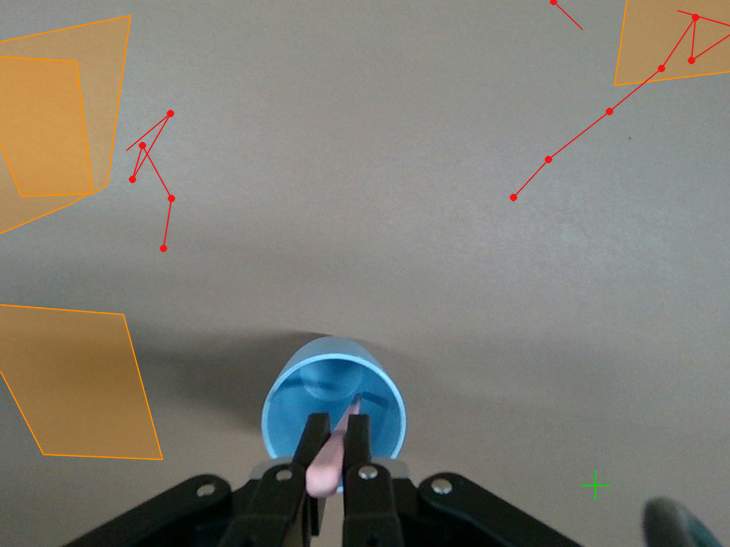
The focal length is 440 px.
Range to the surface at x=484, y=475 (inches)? around 14.3 inches
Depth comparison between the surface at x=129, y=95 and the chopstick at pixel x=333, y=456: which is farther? the surface at x=129, y=95
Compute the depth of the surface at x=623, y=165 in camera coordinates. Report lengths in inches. around 13.9 inches
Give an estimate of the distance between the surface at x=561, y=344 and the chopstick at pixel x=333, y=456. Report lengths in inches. around 11.2 inches
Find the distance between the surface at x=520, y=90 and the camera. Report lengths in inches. around 13.4 inches
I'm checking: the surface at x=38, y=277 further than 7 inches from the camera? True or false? true
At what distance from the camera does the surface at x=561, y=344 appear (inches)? around 14.2 inches
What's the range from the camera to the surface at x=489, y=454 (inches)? around 14.3 inches
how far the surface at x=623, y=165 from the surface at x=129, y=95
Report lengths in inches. around 15.0 inches
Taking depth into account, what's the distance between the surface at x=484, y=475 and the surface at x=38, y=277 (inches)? around 14.9 inches
